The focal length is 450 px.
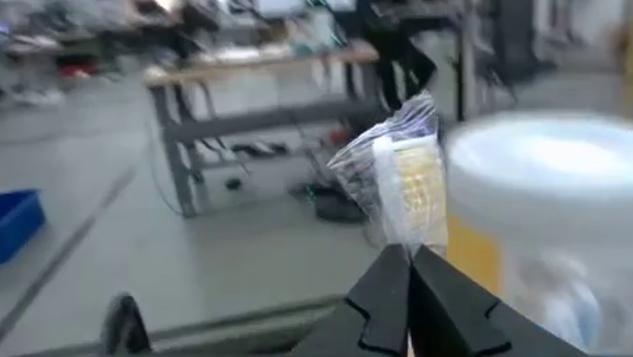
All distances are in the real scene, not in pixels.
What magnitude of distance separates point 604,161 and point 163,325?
6.138 feet

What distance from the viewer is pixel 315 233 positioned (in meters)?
2.348

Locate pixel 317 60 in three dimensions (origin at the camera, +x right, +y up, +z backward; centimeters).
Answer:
(1.0, 62.0, -237.0)

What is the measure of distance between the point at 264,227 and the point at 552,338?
96.11 inches

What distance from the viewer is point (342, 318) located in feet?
0.225

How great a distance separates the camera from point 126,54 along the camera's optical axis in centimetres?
544.8

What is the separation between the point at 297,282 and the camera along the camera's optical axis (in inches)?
77.17

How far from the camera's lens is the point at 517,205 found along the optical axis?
171 millimetres

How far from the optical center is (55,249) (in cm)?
253.1

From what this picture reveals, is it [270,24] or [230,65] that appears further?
[270,24]

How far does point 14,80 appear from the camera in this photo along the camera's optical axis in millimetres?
5457

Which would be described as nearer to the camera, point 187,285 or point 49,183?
point 187,285

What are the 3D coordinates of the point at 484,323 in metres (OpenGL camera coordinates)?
(0.025, -0.022, -0.064)

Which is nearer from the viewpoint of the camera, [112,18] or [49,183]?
[49,183]

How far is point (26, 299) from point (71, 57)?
13.621ft

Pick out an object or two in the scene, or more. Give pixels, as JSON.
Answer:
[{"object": "wrapped toothbrush", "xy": [407, 206]}]

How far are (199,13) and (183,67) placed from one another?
385 mm

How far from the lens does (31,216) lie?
2.738 m
